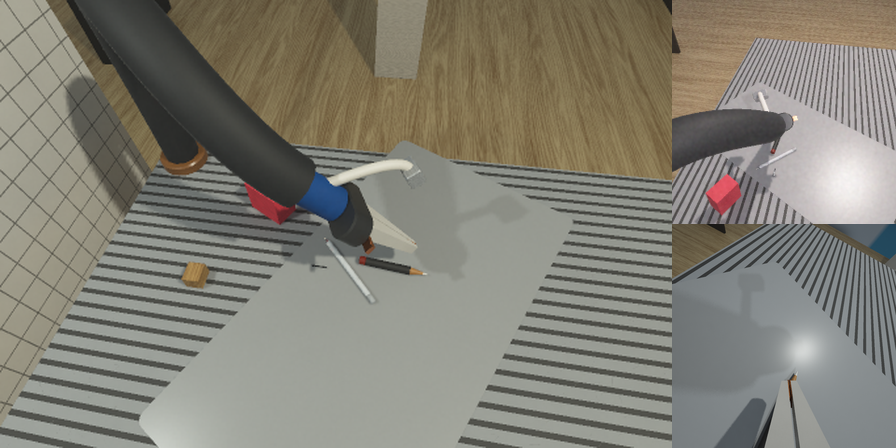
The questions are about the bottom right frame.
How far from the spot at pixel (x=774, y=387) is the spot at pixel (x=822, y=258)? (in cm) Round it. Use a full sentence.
The distance from the spot at pixel (x=822, y=258) to the spot at pixel (x=774, y=387) is 43 cm.
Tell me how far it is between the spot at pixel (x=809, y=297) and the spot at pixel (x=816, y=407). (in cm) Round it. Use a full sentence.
The actual distance between the spot at pixel (x=809, y=297) and the spot at pixel (x=816, y=407) is close to 23 cm.
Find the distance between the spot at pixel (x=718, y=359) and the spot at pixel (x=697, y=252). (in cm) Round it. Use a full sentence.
The spot at pixel (x=718, y=359) and the spot at pixel (x=697, y=252) are 183 cm apart.
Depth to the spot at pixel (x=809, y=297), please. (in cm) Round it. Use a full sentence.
Looking through the camera, the spot at pixel (x=809, y=297) is about 25 cm away.
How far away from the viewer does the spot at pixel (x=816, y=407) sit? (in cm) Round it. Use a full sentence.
The spot at pixel (x=816, y=407) lies at roughly 16 cm from the camera.
